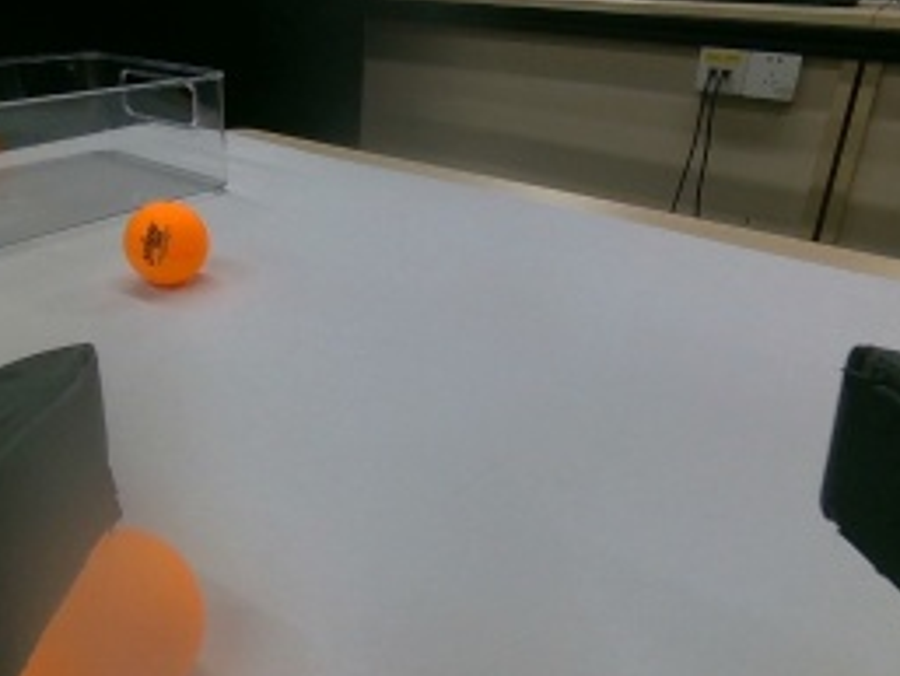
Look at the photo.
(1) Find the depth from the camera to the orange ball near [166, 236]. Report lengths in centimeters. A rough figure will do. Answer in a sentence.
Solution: In this image, the depth of the orange ball near [166, 236] is roughly 35 cm.
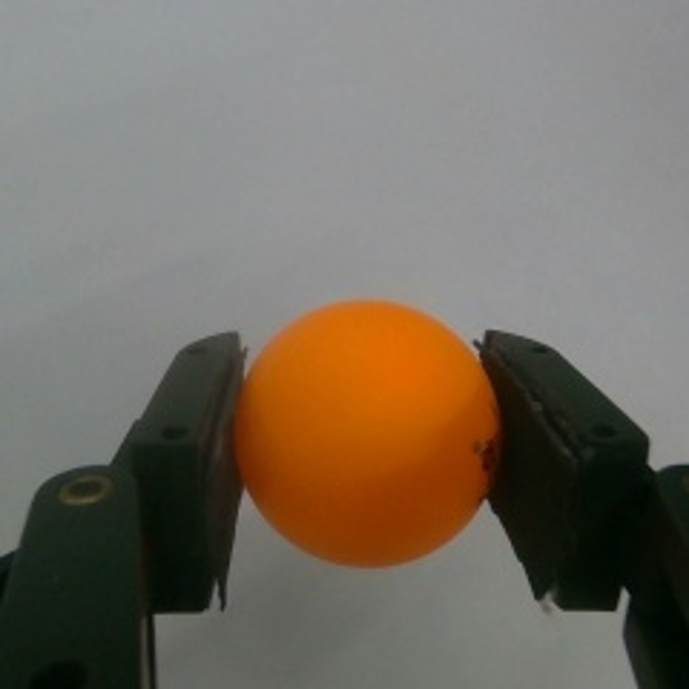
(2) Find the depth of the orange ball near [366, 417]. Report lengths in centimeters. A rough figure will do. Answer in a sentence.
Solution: In this image, the depth of the orange ball near [366, 417] is roughly 8 cm.
